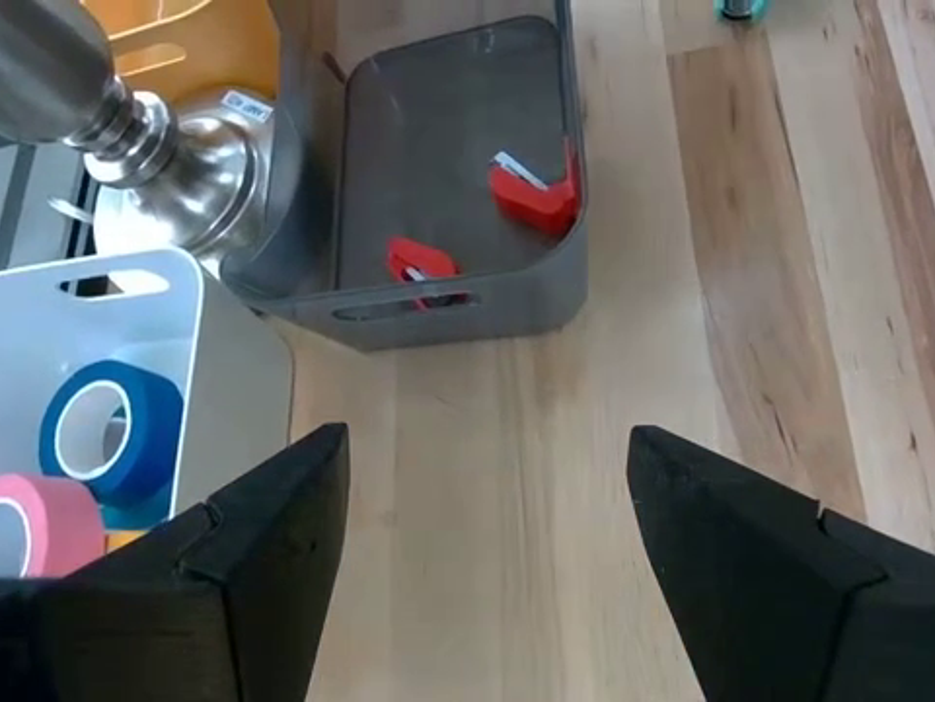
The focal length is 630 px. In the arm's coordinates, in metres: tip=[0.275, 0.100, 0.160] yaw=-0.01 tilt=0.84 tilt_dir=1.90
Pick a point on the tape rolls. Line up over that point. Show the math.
Tape rolls: pixel (108, 418)
Spot straight below the gripper: (605, 563)
Offset right in the image ≈ -0.200 m
Offset up in the image ≈ 0.062 m
Image right, in the arm's axes = (cos(yaw), sin(yaw)) = (cos(-0.01), sin(-0.01)) = (1.000, -0.010)
Image up, in the arm's axes = (-sin(yaw), cos(yaw)) = (0.010, 1.000)
Move = offset right × image right + offset up × image up = -0.200 × (1.000, -0.010) + 0.062 × (0.010, 1.000) = (-0.199, 0.064) m
Target = tip + move = (0.275, 0.100) + (-0.199, 0.064) = (0.076, 0.164) m
Distance to move = √((-0.199)² + 0.064²) = 0.209 m
Lined up before moving (within 0.02 m)? 0.209 ≥ 0.02, so no
